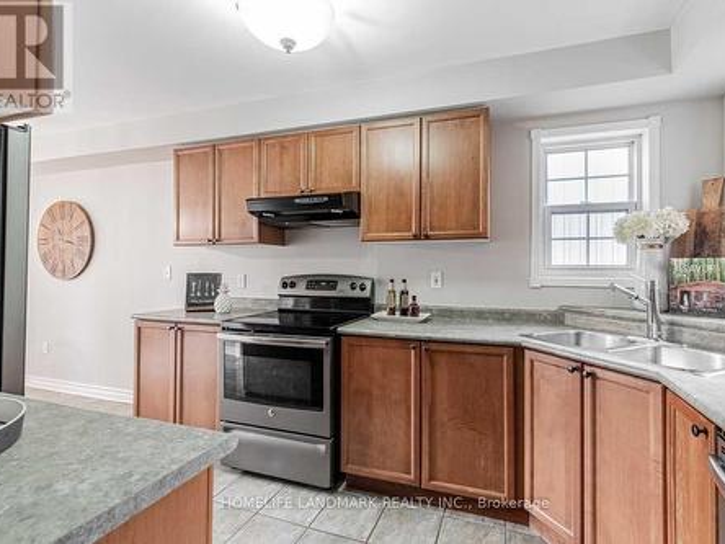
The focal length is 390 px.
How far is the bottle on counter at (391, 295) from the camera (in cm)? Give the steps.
Edge pixels: (391, 278), (391, 315)
Real span ≈ 25.4 cm
Span in the image = 315 - 278 = 37 px
Depth = focal length · real span / span in the image = 390 · 25.4 / 37 = 267.7 cm
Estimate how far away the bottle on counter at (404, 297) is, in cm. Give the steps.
Edge pixels: (404, 278), (403, 316)
Real span ≈ 25.6 cm
Span in the image = √((404 - 403)² + (316 - 278)²) = 38 px
Depth = focal length · real span / span in the image = 390 · 25.6 / 38 = 262.7 cm
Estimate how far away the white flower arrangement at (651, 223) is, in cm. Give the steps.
Edge pixels: (613, 227), (690, 222)
Real span ≈ 37.9 cm
Span in the image = √((690 - 613)² + (227 - 222)²) = 77 px
Depth = focal length · real span / span in the image = 390 · 37.9 / 77 = 192.0 cm
